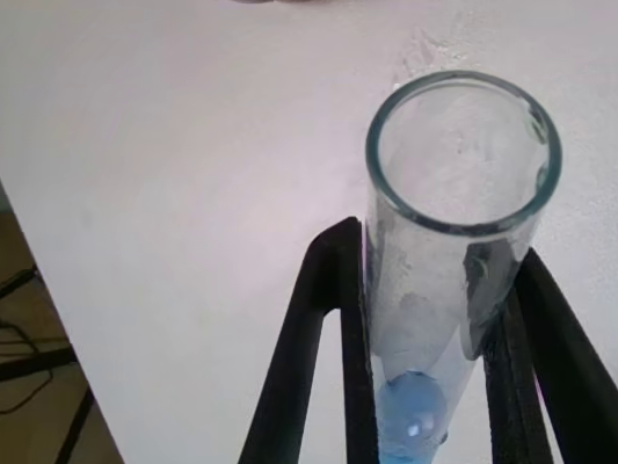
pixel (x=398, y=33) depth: 33cm
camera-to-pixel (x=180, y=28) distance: 41cm
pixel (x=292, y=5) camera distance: 36cm
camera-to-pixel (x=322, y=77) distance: 36cm
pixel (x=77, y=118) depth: 46cm
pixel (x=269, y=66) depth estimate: 37cm
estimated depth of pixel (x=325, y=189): 36cm
